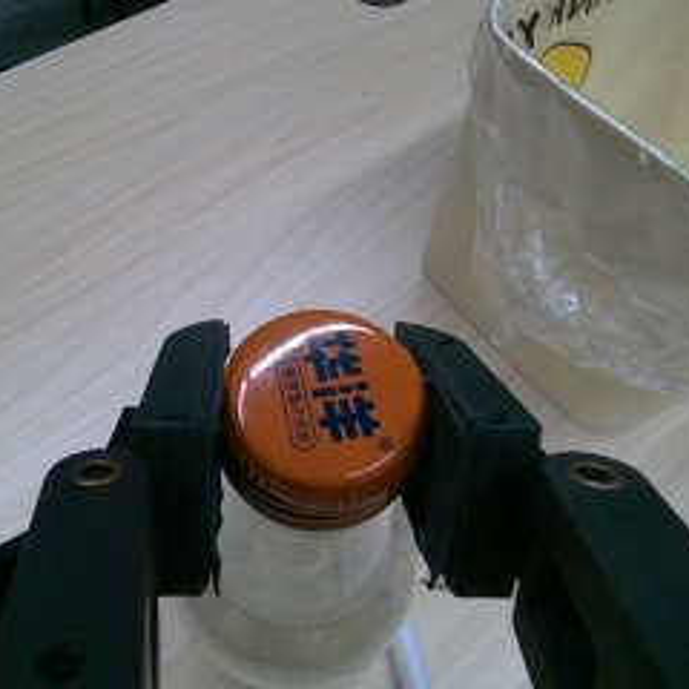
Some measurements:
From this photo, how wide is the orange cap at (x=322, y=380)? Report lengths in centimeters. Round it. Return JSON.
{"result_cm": 3}
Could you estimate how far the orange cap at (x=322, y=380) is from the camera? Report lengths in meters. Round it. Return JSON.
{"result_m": 0.09}
